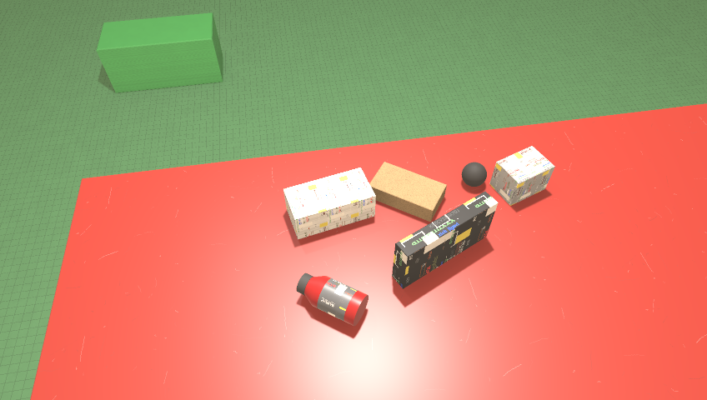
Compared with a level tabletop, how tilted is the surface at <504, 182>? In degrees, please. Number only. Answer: 90
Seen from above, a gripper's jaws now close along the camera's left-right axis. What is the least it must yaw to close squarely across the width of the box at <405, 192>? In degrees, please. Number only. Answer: 62
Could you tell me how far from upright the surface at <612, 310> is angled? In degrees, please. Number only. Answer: 90
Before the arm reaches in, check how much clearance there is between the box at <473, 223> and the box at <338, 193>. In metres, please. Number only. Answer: 0.109
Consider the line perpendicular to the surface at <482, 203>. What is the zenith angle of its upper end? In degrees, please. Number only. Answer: 0
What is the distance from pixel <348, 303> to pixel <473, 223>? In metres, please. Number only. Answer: 0.223
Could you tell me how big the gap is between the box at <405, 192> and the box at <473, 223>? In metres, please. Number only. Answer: 0.046
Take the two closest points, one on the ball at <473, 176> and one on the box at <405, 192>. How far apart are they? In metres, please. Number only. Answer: 0.040
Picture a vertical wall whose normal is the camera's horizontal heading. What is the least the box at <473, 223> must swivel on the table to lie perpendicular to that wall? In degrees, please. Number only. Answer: 56
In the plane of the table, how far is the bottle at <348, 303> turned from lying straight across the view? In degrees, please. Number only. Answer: 28
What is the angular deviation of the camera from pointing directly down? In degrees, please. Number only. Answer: 39
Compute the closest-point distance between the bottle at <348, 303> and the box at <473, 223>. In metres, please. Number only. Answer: 0.058
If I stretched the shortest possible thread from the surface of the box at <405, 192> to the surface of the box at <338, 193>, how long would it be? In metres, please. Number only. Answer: 0.004
